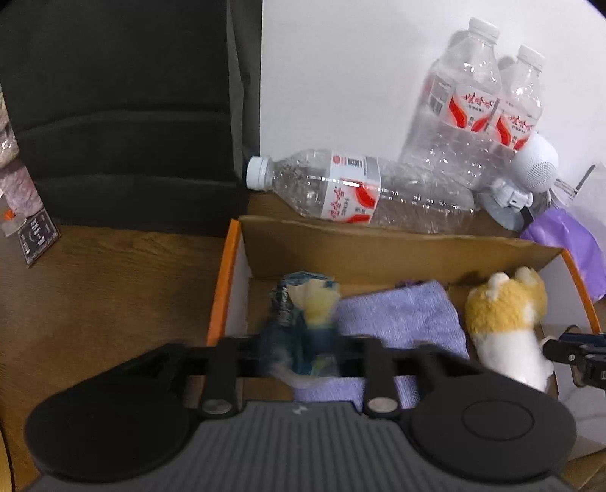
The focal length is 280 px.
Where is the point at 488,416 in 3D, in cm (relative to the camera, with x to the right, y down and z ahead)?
(4.1, 3.5, 4.4)

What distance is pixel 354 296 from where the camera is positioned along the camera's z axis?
0.219m

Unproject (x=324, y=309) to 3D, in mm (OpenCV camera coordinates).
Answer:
(14, 35, 180)

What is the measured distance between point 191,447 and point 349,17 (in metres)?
0.307

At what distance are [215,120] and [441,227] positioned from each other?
0.218 meters

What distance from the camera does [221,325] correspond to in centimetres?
13.2

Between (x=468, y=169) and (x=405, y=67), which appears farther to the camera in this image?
(x=468, y=169)

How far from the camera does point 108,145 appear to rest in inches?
6.95

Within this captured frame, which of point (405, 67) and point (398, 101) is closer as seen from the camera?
point (405, 67)

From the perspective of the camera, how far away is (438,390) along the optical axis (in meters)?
0.060

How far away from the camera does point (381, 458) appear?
41mm

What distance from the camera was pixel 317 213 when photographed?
254 millimetres

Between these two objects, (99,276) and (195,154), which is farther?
(99,276)

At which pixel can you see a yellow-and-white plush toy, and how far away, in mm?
(504, 322), 169 mm

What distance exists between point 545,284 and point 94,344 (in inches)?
17.33

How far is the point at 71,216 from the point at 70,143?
0.099 m

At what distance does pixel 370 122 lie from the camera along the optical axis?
0.291m

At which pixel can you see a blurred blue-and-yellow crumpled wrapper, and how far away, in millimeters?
[303, 322], 176 millimeters

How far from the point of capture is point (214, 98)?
15.4 centimetres

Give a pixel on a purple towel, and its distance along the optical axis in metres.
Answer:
(402, 314), 0.207 metres
